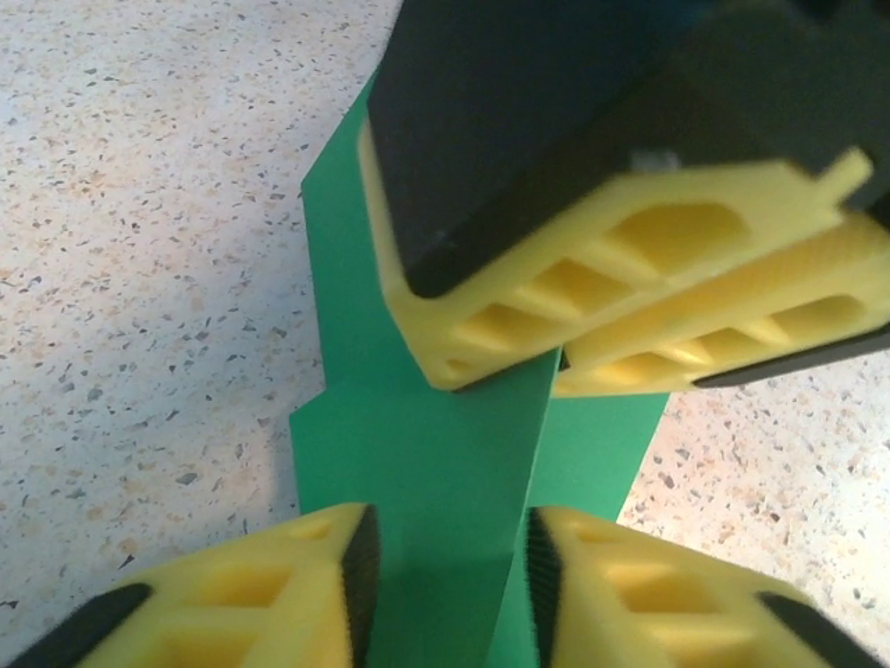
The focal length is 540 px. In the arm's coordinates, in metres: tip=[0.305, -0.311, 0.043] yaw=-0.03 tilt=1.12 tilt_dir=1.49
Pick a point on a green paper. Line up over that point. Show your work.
Green paper: pixel (442, 459)
Spot straight below the gripper: (452, 532)
Gap right in the picture: about -0.002 m
Gap up in the picture: about 0.009 m
Picture right, in the arm's axes = (cos(yaw), sin(yaw)) = (cos(-0.03), sin(-0.03)) = (1.000, -0.030)
Picture up, in the arm's axes = (-sin(yaw), cos(yaw)) = (0.030, 1.000)
Move = gap right * picture right + gap up * picture up = -0.002 * (1.000, -0.030) + 0.009 * (0.030, 1.000) = (-0.002, 0.009) m
Goal = tip + move = (0.305, -0.311) + (-0.002, 0.009) = (0.303, -0.302) m
Length of the move = sqrt((-0.002)^2 + 0.009^2) = 0.009 m
Lined up before the move (within 0.02 m)? 0.009 < 0.02, so yes
